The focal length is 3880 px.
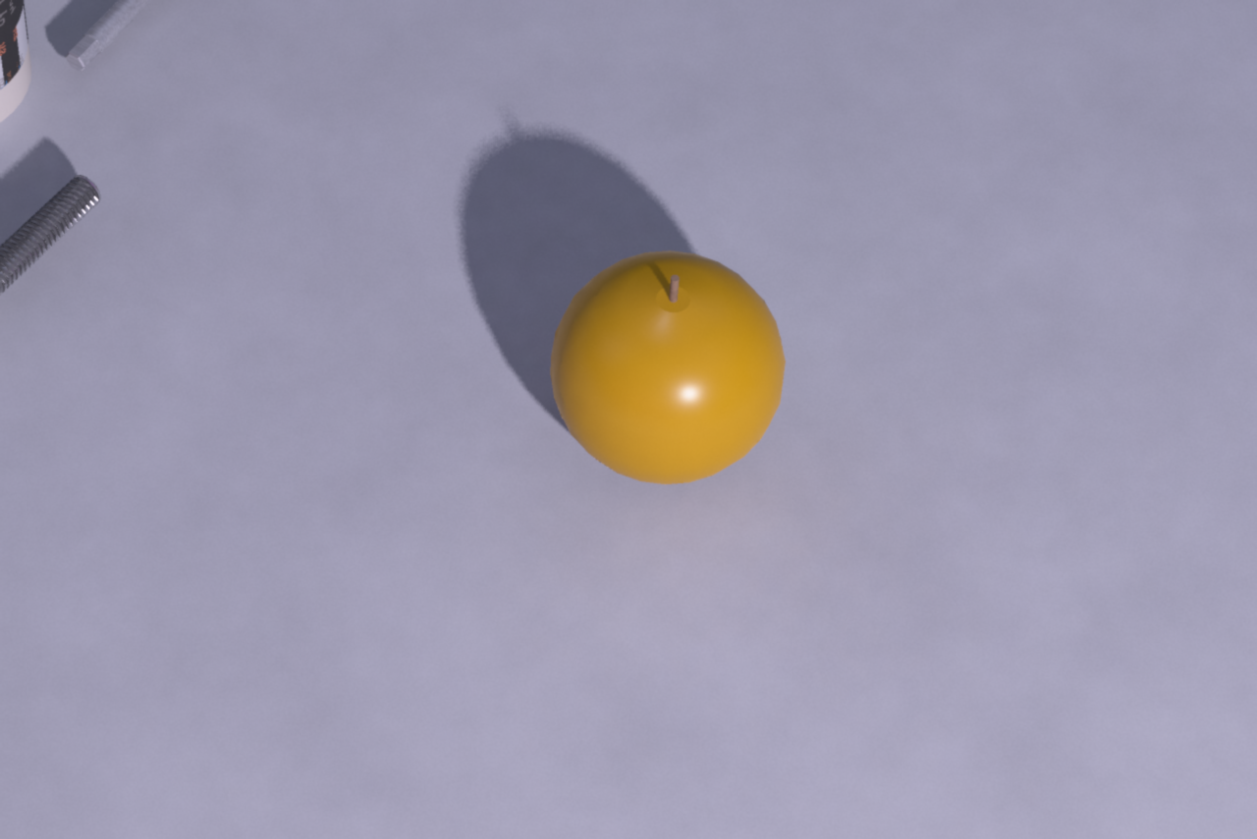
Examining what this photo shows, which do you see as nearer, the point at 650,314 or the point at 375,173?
the point at 650,314

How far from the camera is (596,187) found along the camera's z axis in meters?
1.301

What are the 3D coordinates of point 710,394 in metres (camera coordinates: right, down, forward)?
(0.025, -0.008, 1.179)

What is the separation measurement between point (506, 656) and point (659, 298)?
0.119 meters

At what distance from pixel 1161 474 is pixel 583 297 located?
0.196 meters

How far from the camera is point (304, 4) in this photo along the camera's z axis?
1.346 meters

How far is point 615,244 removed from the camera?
1286 mm

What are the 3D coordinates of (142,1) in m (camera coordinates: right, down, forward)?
(-0.166, -0.143, 1.327)

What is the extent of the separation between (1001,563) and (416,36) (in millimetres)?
288

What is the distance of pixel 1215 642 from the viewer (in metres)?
1.199

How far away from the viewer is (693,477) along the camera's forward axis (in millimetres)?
1202

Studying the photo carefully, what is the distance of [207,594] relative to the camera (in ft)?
3.916

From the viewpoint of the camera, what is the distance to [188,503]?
1.214 metres

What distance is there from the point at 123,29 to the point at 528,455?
221 mm

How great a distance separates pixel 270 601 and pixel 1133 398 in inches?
11.32

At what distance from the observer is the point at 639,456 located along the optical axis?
1.190 m

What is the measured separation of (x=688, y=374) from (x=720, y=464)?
0.121 ft

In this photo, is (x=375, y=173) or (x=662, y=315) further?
(x=375, y=173)

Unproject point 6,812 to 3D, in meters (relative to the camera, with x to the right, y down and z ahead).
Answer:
(-0.183, 0.116, 1.143)

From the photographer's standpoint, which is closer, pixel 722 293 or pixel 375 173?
pixel 722 293

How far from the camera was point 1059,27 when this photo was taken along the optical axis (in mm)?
1354
